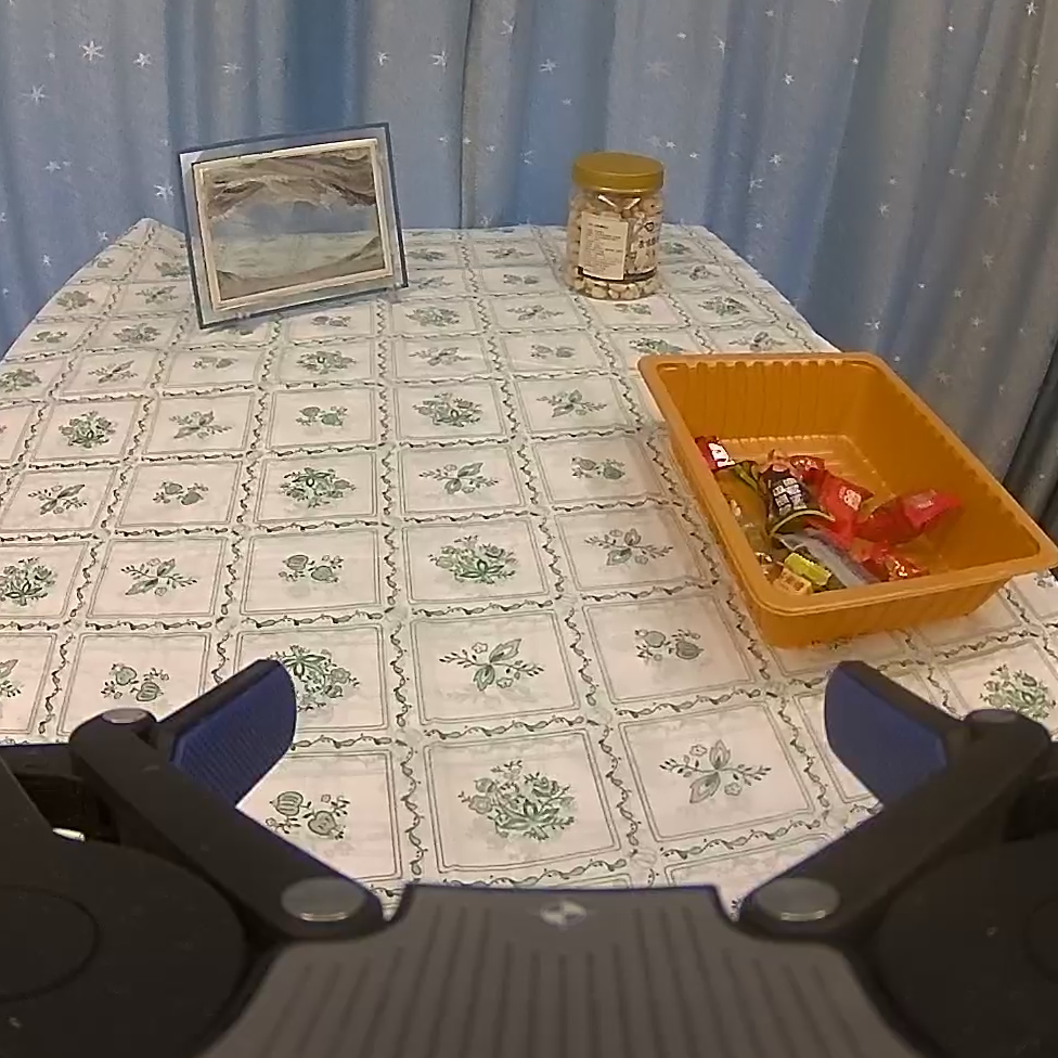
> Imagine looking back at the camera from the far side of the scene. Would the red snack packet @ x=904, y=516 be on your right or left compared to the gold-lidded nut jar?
left
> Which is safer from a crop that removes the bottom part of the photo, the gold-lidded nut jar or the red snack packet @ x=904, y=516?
the gold-lidded nut jar
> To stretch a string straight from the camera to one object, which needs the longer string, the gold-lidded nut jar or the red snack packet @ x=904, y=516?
the gold-lidded nut jar
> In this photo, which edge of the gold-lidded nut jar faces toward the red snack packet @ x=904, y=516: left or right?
right
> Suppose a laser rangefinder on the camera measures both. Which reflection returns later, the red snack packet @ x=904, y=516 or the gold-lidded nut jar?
the gold-lidded nut jar
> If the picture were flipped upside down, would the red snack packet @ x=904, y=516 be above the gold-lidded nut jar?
yes
